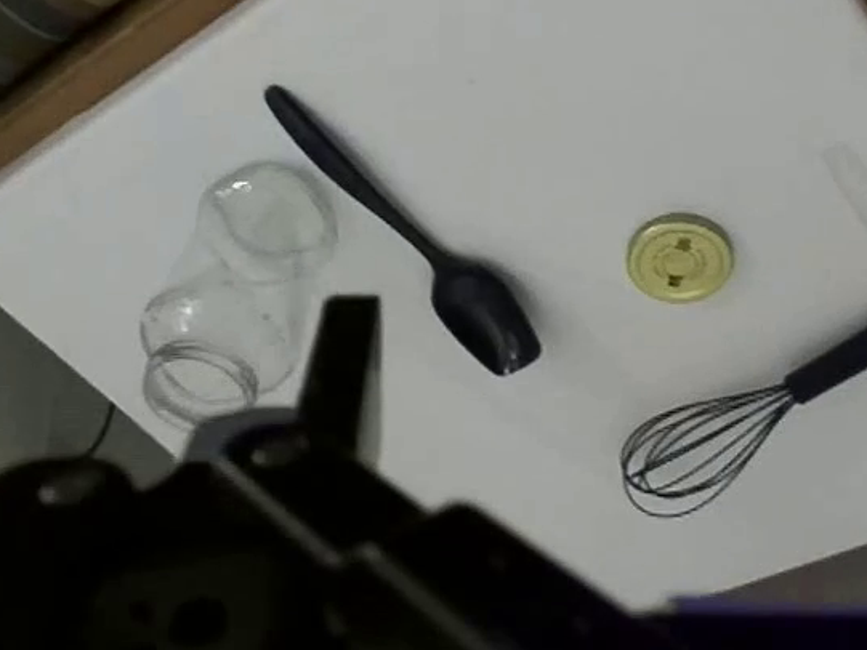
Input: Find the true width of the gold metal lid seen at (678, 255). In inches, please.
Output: 2.6in
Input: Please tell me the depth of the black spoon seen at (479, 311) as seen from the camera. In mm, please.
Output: 772mm
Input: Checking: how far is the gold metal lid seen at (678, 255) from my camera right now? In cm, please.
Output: 75.3cm
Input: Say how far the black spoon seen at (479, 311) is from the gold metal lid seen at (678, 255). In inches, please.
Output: 5.3in
